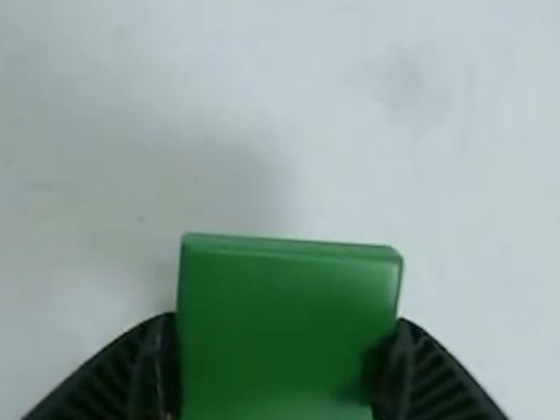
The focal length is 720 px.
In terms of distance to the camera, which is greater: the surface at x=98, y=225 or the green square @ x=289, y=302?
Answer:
The surface at x=98, y=225 lies farther out.
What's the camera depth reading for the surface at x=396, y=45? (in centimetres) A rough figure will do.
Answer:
Somewhere near 13 cm.
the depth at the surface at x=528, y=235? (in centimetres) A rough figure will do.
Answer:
Close to 14 cm.
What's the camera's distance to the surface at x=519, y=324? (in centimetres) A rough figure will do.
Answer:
15 cm or so.
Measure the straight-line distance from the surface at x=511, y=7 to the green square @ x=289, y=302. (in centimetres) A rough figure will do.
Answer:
About 7 cm apart.
